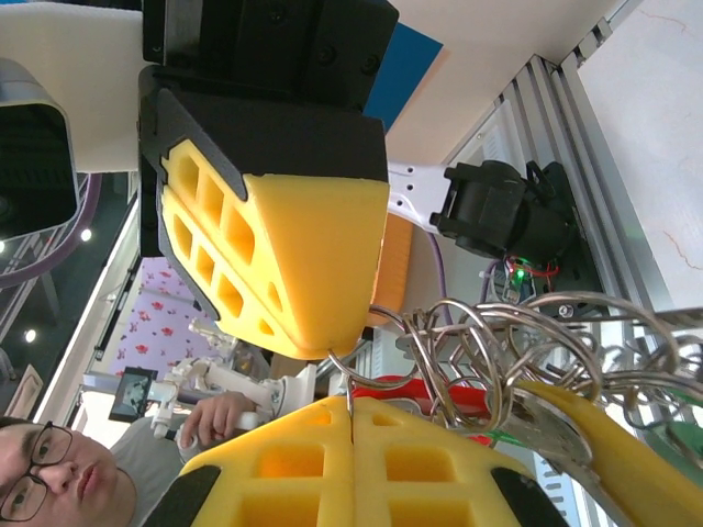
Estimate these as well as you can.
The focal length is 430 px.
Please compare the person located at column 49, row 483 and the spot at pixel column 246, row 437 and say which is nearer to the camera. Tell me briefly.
The spot at pixel column 246, row 437.

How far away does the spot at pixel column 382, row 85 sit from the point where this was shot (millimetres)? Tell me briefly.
664 millimetres from the camera.

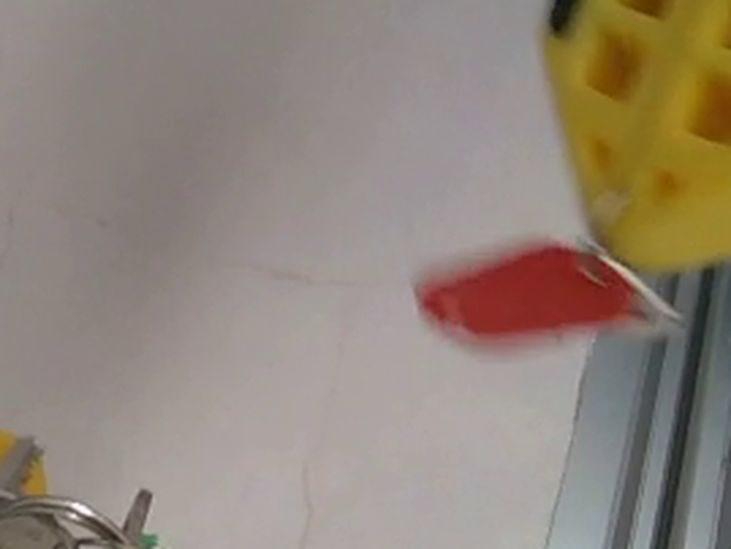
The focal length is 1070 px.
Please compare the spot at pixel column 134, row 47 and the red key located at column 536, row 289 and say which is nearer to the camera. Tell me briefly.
The red key located at column 536, row 289.

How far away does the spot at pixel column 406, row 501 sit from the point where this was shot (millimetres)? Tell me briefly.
377 millimetres from the camera.

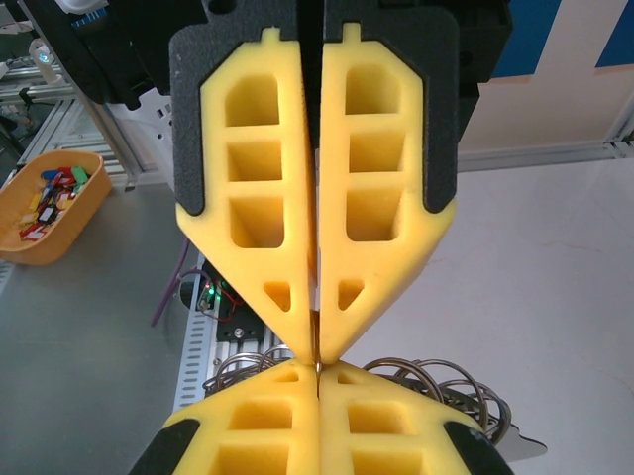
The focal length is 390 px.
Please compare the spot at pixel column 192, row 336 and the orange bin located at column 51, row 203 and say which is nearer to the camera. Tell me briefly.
The spot at pixel column 192, row 336.

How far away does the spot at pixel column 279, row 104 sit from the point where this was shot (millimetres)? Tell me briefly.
76 millimetres from the camera.

